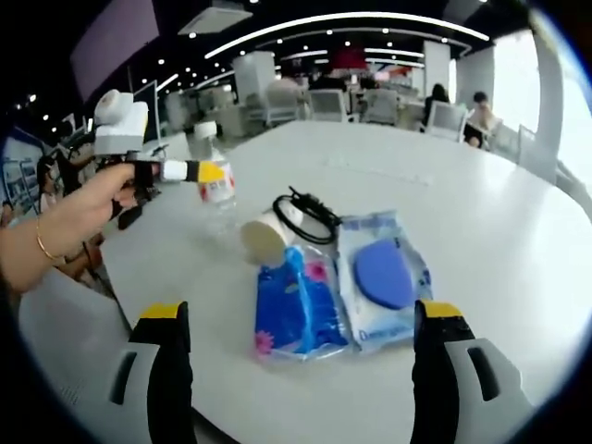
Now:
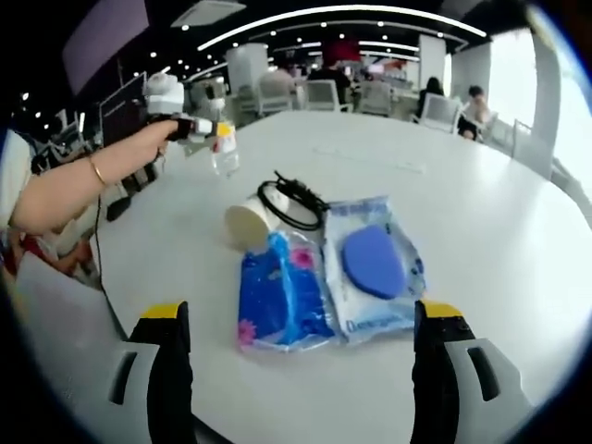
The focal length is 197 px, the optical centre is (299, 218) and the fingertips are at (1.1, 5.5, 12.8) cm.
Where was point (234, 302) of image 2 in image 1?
[251, 313]
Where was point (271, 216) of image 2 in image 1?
[287, 230]
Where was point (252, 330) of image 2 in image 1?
[269, 341]
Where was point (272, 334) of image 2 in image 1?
[289, 344]
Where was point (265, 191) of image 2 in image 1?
[280, 206]
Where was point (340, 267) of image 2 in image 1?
[353, 280]
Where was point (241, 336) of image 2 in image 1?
[259, 346]
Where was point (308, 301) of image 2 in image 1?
[323, 312]
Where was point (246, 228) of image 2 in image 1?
[263, 242]
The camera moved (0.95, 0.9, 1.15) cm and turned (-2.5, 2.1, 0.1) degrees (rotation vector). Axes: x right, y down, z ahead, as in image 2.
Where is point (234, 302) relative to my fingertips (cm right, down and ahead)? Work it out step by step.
Match in image 1: (251, 313)
Lens distortion: too large to triangulate
Estimated depth ≈ 20.6 cm
Right of the camera ≈ -7.6 cm
Down from the camera ≈ 9.8 cm
Offset = (right, down, depth) - fingertips = (-7.6, 9.8, 20.6) - (1.1, 5.5, 12.8) = (-8.7, 4.3, 7.8) cm
If I closed now, would that point be between the fingertips? no
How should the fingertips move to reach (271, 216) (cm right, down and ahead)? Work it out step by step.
Match in image 1: (287, 230)
Lens distortion: small
With the camera's turn undone = (287, 230) rotated by (2.5, -2.1, -0.1) degrees = (280, 221)
Parallax in x = 280 - 271 = 9 px, too small to triangulate
Estimated depth ≈ 24.5 cm
Right of the camera = (x - centre x) · depth / focal length = (271 - 299) · 24.5 / 197 = -3.5 cm
Down from the camera = (y - centre y) · depth / focal length = (216 - 218) · 24.5 / 197 = -0.2 cm
Offset = (right, down, depth) - fingertips = (-3.5, -0.2, 24.5) - (1.1, 5.5, 12.8) = (-4.6, -5.7, 11.7) cm
If I closed now, would that point be between the fingertips? no
